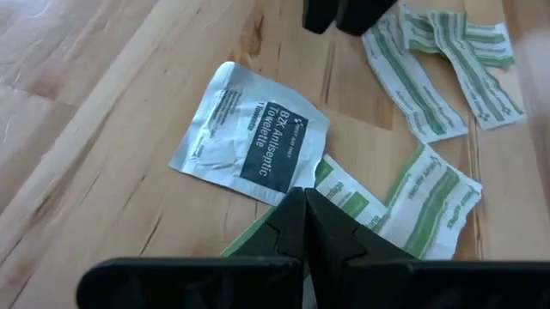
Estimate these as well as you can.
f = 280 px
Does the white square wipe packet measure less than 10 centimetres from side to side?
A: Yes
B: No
A

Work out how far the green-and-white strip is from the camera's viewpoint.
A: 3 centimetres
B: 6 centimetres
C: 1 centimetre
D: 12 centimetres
D

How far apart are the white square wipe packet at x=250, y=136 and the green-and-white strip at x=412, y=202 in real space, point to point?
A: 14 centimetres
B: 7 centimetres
B

